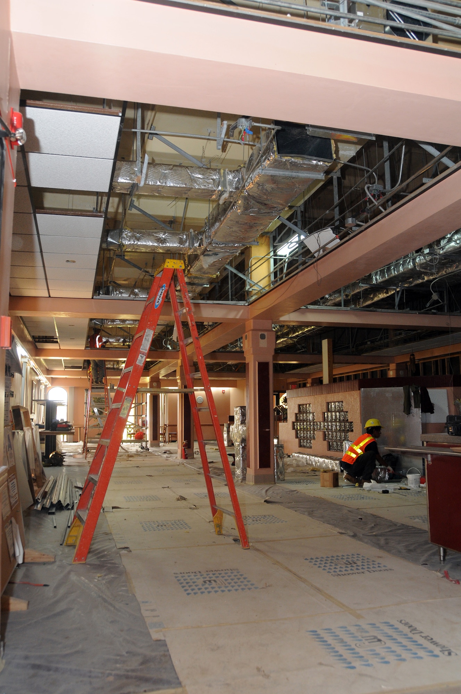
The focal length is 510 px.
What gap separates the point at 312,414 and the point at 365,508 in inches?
236

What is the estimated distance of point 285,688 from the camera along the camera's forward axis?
7.28ft

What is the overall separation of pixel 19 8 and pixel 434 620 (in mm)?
3895

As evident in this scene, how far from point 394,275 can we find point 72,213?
427 cm

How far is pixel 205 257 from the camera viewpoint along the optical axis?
244 inches

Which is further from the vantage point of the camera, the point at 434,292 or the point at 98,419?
the point at 98,419

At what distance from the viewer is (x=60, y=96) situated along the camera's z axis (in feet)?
12.2

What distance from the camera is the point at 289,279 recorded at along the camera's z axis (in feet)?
23.5

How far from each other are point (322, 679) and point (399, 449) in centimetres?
258

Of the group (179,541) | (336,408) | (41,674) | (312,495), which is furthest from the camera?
(336,408)

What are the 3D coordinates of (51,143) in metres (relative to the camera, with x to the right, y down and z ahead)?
(-1.30, -1.47, 3.70)

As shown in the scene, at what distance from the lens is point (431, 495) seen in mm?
4184

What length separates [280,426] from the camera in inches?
576

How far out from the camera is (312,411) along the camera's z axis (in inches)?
494

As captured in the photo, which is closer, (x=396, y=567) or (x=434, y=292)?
(x=396, y=567)

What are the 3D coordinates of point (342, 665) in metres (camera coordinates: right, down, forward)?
(0.54, 1.52, 2.44)

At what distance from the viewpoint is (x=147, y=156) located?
438cm

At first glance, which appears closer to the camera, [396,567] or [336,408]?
[396,567]

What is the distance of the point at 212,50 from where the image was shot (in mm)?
2600

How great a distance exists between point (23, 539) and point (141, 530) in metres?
1.32

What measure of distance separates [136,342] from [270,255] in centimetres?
406

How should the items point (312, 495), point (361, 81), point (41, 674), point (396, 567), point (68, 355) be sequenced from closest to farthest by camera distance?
1. point (41, 674)
2. point (361, 81)
3. point (396, 567)
4. point (312, 495)
5. point (68, 355)

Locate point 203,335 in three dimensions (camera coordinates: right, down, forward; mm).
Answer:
(-661, -274, 12383)
